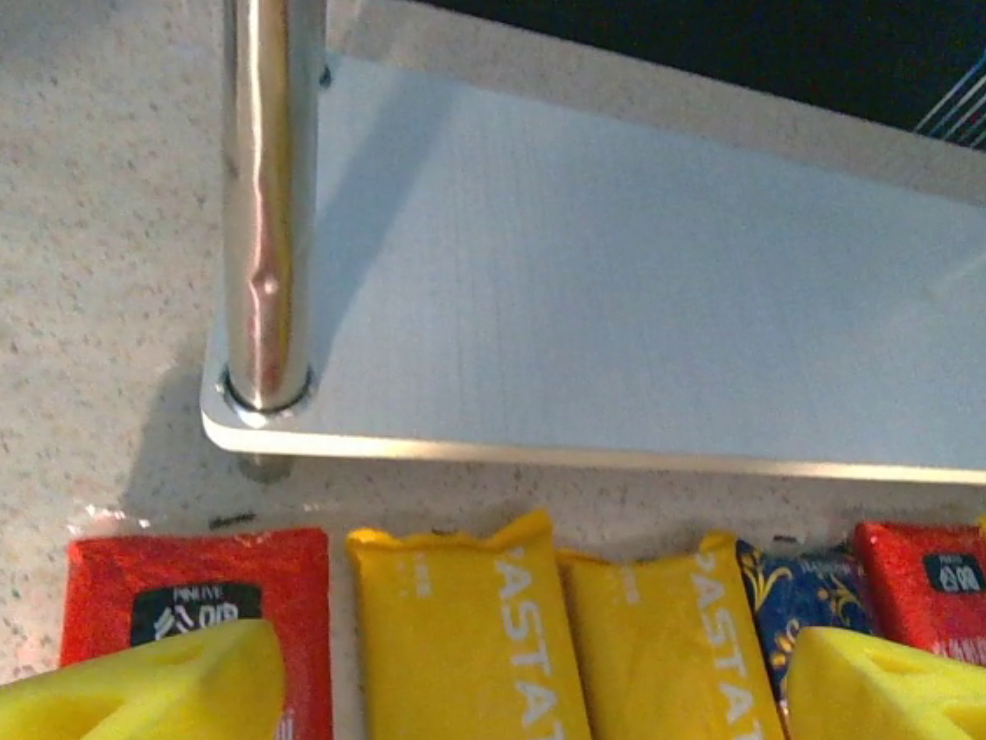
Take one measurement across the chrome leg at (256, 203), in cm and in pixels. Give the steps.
Physical size ≈ 2.2 cm
Opposite edges: (224, 203), (313, 205)
Size in the image = √((313 - 224)² + (205 - 203)²) = 89 px
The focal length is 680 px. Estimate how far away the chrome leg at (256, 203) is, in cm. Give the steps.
Depth = focal length · physical size / size in the image = 680 · 2.2 / 89 = 16.8 cm
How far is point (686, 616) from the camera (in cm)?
28.8
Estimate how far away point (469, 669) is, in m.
0.25
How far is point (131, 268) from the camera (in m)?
0.30
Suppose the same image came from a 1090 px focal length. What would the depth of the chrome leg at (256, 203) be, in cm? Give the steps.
Depth = focal length · physical size / size in the image = 1090 · 2.2 / 89 = 26.9 cm
